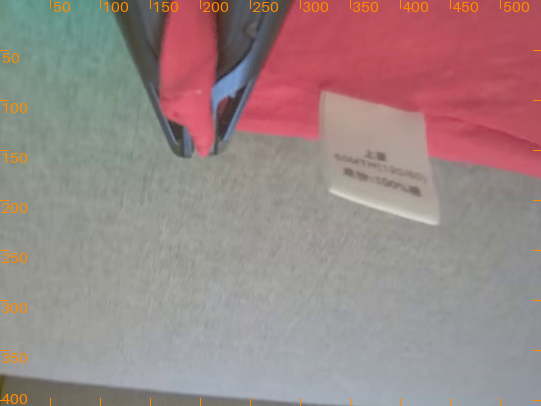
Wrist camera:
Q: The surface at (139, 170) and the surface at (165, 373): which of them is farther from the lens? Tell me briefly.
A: That's the surface at (165, 373).
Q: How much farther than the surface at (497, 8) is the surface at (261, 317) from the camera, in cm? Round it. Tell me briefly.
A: 8 cm more distance.
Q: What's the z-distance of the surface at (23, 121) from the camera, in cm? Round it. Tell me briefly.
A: It's roughly 10 cm from the lens.
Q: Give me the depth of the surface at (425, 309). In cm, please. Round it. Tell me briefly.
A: It's about 19 cm away.
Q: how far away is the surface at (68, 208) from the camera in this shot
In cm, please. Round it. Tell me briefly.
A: Around 12 cm.
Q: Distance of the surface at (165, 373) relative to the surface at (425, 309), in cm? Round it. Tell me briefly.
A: Roughly 14 cm.
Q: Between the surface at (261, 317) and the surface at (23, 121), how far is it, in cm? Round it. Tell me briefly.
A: Around 13 cm.
